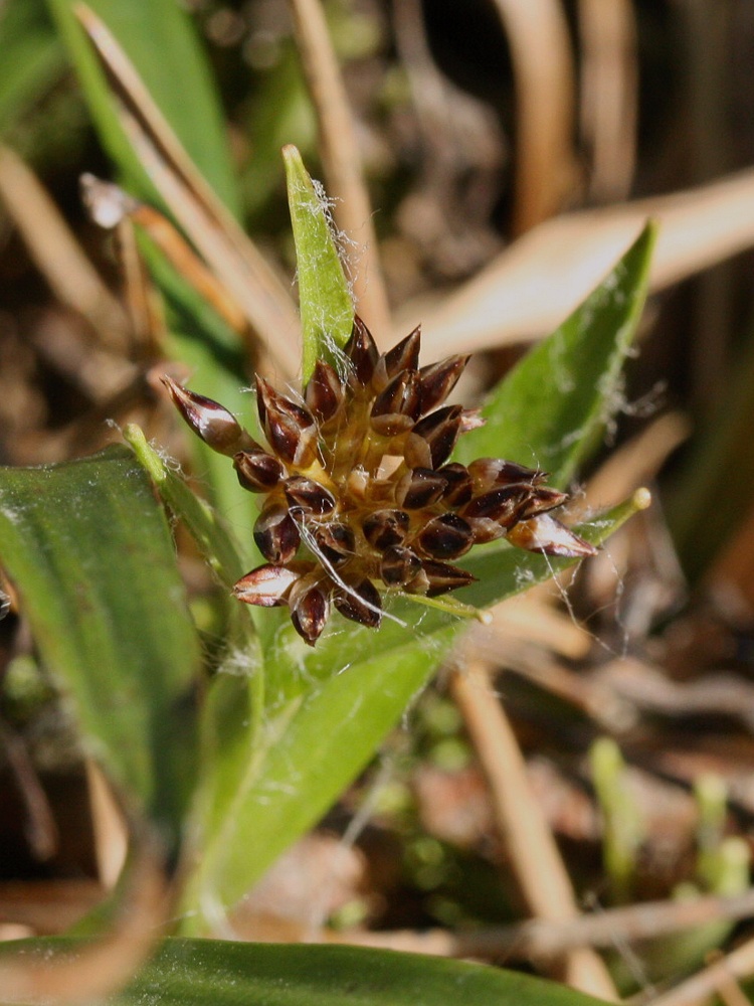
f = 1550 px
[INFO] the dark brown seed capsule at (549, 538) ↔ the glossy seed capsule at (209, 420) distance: 1.3 cm
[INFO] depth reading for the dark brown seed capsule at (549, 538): 5.6 cm
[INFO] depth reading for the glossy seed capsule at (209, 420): 5.5 cm
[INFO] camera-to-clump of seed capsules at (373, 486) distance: 5.6 cm
